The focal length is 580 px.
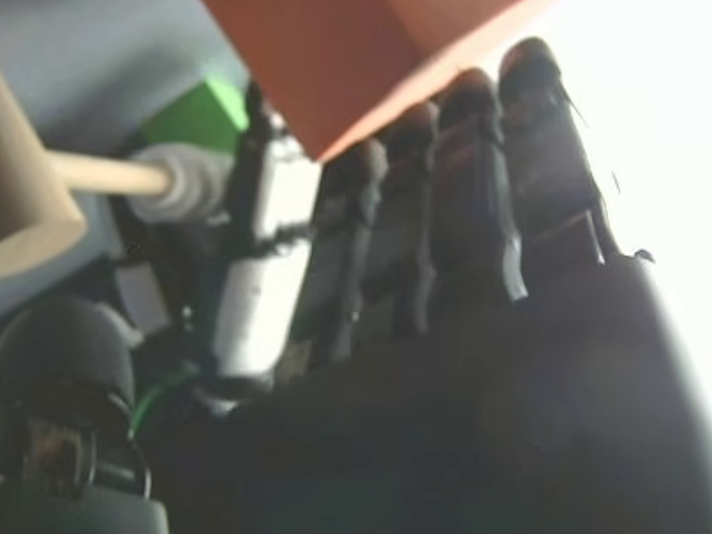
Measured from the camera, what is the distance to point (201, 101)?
1.314 feet

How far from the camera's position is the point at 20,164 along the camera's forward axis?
0.19m

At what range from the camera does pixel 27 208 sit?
0.618 feet

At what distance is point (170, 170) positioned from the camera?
314 mm

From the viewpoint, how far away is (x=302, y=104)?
224 mm

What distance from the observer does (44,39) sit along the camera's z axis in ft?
0.77

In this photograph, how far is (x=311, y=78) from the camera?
208mm
